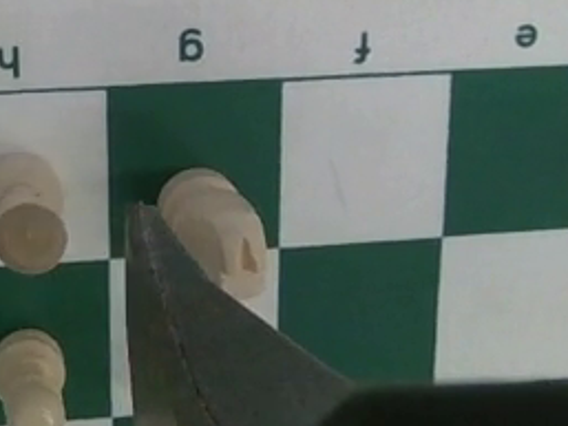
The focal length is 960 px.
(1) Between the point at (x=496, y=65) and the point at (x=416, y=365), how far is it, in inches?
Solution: Estimated: 3 inches.
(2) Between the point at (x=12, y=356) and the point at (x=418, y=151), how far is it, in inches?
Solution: Estimated: 4 inches.
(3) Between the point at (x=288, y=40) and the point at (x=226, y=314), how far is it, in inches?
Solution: Estimated: 4 inches.
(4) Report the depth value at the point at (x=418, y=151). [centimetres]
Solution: Its depth is about 22 centimetres.
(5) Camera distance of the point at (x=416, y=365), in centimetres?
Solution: Depth: 23 centimetres.
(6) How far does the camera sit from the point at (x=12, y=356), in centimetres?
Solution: Depth: 20 centimetres.
